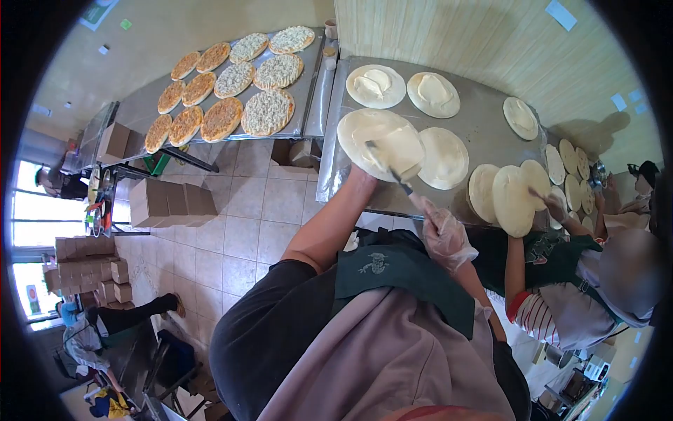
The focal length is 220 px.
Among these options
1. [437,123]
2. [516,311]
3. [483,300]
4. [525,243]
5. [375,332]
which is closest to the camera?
[375,332]

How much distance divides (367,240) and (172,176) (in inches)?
73.52

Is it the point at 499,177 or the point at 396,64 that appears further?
the point at 396,64

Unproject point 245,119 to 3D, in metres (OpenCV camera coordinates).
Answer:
(-0.331, -0.355, 0.634)

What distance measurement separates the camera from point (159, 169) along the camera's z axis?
55.53 inches

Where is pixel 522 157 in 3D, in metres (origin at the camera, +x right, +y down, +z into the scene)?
(0.693, -0.243, 0.574)

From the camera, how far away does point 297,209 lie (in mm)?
1366

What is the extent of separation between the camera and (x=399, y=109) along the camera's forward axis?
623mm

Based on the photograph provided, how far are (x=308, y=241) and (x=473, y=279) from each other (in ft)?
1.01

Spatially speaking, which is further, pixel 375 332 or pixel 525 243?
pixel 525 243

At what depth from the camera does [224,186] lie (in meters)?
1.44

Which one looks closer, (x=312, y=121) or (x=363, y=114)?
(x=363, y=114)

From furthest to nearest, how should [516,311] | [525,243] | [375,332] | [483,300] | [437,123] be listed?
[437,123], [525,243], [516,311], [483,300], [375,332]

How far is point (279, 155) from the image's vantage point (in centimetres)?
120.6

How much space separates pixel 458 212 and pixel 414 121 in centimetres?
32.8

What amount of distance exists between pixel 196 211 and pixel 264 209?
485 millimetres

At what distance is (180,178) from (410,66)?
1.81 metres

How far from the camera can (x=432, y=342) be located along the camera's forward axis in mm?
165

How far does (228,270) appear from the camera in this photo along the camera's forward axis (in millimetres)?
1411

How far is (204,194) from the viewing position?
132.9cm

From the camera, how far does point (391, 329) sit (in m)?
0.20

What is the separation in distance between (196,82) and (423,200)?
106.2 cm

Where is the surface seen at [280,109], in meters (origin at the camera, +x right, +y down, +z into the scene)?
(-0.199, -0.369, 0.624)
